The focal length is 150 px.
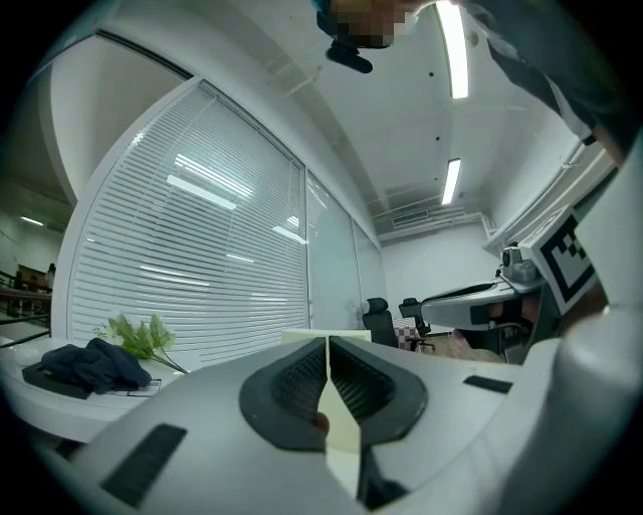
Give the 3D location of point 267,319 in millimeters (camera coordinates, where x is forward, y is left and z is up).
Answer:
(673, 268, -288)

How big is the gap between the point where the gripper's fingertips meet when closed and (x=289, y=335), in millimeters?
320

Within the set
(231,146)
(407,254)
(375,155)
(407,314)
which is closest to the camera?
(231,146)

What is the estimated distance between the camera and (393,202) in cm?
304.2

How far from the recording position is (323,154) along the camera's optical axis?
165.0 cm

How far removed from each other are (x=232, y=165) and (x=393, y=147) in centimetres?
230.5

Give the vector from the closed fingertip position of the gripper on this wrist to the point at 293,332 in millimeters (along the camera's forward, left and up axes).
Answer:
(265, 87, -141)

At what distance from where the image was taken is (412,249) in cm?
335.2

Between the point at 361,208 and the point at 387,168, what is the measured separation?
0.84m

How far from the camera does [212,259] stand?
0.52m

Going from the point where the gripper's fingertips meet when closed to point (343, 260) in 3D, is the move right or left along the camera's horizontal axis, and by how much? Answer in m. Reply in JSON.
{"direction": "right", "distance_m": 0.189}

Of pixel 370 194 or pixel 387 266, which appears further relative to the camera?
pixel 387 266

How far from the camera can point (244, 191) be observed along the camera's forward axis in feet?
2.32

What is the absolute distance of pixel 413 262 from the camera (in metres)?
3.28

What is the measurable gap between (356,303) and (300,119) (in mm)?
2189

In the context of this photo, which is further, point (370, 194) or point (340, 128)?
point (370, 194)

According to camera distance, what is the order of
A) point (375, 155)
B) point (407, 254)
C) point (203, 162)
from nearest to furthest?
1. point (203, 162)
2. point (375, 155)
3. point (407, 254)

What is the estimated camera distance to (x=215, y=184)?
56.7cm

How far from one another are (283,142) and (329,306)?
1367 mm

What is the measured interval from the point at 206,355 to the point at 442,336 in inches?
161.53

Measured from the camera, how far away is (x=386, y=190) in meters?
2.73

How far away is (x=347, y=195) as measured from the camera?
202.9cm

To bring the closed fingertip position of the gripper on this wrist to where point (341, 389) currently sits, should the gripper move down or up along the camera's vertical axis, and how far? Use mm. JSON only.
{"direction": "down", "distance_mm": 35}

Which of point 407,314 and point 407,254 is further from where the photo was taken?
point 407,254

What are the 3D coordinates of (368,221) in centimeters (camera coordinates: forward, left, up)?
(293.3, -88.9, 75.3)

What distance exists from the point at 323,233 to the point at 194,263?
1.00 m

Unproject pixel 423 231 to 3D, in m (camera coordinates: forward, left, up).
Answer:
(3.330, -2.457, 0.678)
